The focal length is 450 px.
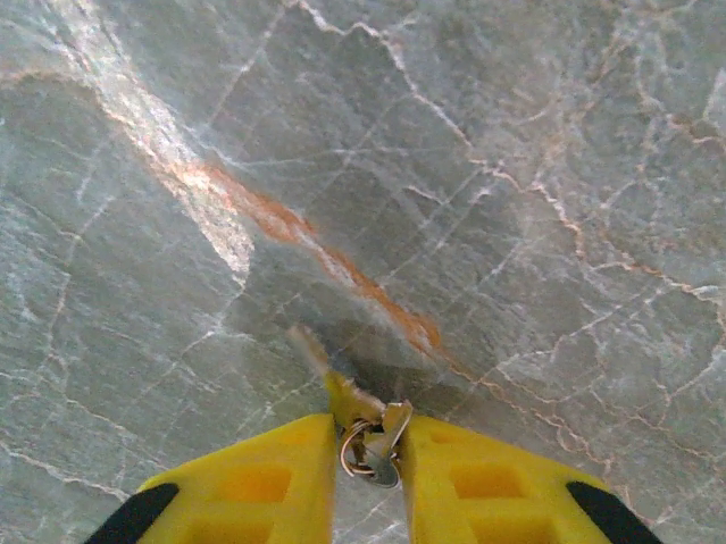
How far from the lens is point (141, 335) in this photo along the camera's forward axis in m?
0.084

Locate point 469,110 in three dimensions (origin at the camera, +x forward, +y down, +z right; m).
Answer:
(0.064, -0.023, 0.016)

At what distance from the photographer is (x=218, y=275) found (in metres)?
0.078

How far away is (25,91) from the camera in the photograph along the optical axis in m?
0.065

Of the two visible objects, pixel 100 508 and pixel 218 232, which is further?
pixel 100 508

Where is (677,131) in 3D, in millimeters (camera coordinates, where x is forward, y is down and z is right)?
(64, -21, 46)

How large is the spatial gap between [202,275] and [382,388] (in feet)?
0.133

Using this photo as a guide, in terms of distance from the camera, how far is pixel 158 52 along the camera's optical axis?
0.062 m

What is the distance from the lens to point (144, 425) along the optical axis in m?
0.095

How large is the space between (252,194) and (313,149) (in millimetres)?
12

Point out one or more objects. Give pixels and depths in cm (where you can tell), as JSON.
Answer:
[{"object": "key", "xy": [342, 396], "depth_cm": 8.8}, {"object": "ring", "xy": [366, 452]}]

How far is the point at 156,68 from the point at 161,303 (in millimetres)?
40

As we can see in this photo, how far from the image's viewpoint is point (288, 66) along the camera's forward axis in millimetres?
62

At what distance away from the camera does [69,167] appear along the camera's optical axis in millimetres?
70

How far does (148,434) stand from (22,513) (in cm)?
4.7

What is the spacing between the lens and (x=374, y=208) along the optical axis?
7.1cm

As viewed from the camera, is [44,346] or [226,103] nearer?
[226,103]

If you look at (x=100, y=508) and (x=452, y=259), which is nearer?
(x=452, y=259)
